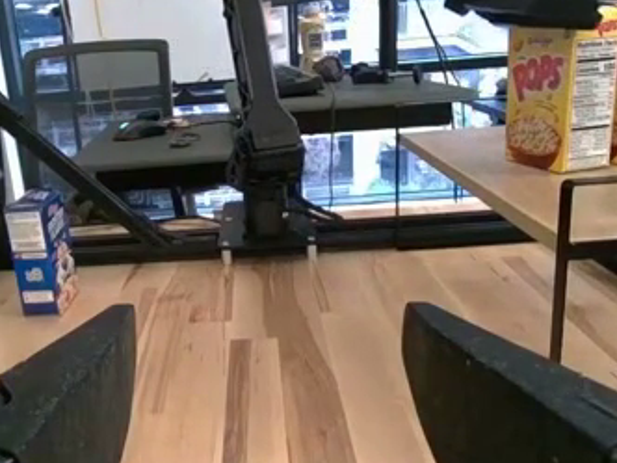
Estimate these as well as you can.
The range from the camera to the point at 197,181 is one hundred fourteen centimetres.
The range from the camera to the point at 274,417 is forty-five centimetres.
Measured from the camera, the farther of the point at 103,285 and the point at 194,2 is the point at 194,2.
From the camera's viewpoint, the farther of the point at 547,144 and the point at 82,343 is the point at 547,144.
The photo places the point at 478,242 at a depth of eighty centimetres.
